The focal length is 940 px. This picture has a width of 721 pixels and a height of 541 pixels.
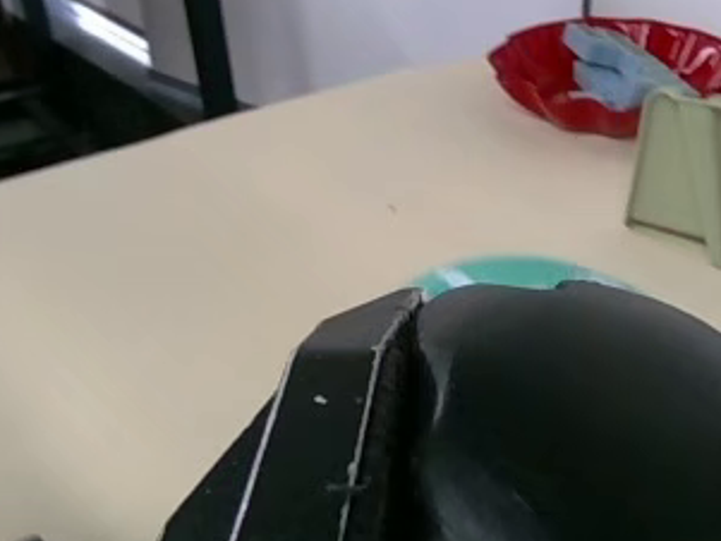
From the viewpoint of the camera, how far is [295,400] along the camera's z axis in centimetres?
7.2

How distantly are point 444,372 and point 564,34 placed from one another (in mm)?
853

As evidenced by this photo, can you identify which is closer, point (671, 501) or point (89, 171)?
point (671, 501)

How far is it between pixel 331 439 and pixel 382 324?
0.017 meters

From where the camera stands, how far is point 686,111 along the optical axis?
0.565 m

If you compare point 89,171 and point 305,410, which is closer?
point 305,410

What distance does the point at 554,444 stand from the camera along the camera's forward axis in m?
0.069

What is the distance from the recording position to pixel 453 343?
8.0cm

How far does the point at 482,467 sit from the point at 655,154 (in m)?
0.568

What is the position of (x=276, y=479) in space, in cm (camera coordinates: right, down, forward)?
(-0.6, 1.4, 6.6)

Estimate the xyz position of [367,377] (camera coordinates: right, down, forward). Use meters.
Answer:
(0.001, 0.008, 0.073)

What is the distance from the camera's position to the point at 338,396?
71 millimetres

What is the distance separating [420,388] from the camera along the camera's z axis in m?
0.079

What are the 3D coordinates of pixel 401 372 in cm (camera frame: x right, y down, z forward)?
(0.4, 0.9, 8.0)

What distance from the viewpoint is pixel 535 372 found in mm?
75

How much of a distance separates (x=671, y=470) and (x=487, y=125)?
0.765m

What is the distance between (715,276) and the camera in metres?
0.572

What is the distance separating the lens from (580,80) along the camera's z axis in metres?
0.821

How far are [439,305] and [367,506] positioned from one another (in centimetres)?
2.7
